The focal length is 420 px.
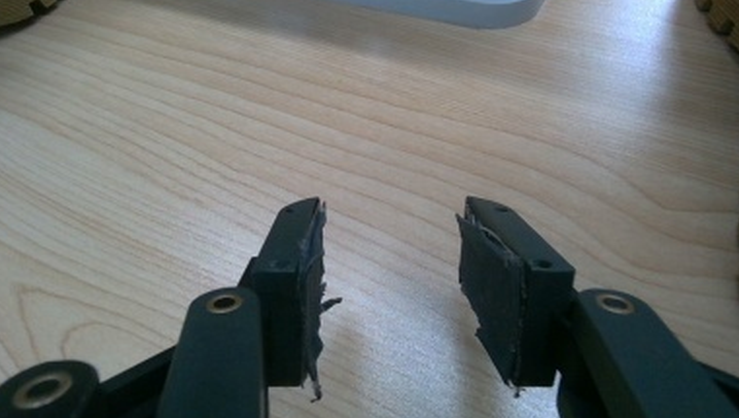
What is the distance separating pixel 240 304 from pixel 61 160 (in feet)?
0.53

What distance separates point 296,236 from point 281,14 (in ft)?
0.61

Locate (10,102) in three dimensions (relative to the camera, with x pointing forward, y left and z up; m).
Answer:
(0.207, 0.182, 0.054)

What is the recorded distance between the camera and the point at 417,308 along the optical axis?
123mm

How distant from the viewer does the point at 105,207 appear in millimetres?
158

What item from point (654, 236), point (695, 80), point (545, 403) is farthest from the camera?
point (695, 80)

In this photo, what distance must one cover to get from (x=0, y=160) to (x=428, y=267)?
0.631ft

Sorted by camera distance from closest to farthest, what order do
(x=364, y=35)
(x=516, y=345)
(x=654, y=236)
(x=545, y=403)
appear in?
(x=516, y=345) < (x=545, y=403) < (x=654, y=236) < (x=364, y=35)

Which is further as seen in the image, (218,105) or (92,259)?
(218,105)

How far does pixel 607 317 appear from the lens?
0.06 meters

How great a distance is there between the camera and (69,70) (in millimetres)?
219

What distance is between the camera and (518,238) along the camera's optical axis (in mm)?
79

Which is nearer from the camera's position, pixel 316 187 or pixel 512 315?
pixel 512 315

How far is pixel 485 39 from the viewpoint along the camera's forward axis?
0.642ft

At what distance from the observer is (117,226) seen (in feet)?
0.50

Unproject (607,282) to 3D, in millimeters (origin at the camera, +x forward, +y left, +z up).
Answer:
(122, -68, -21)

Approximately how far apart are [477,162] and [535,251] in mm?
83

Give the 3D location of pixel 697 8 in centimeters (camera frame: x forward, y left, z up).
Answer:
(19.3, -14.7, 9.0)

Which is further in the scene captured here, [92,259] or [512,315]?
[92,259]

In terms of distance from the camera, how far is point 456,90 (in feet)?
0.58

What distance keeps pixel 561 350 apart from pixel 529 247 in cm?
1.8

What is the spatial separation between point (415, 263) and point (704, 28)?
16.9cm

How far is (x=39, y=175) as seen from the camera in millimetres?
172
